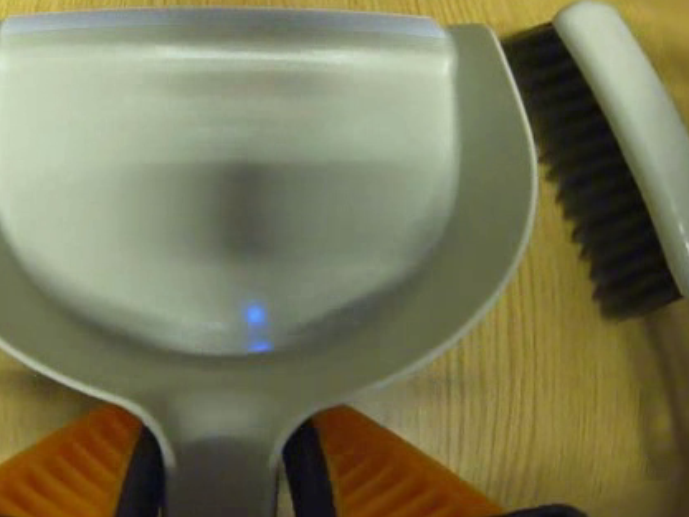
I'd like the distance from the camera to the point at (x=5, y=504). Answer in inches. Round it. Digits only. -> 3
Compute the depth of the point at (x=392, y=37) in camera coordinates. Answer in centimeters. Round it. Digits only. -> 18
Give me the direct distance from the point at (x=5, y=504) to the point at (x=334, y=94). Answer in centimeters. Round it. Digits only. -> 17
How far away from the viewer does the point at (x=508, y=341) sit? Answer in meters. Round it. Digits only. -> 0.20
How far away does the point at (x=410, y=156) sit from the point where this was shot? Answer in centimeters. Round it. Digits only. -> 19
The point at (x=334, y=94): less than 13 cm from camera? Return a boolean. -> False
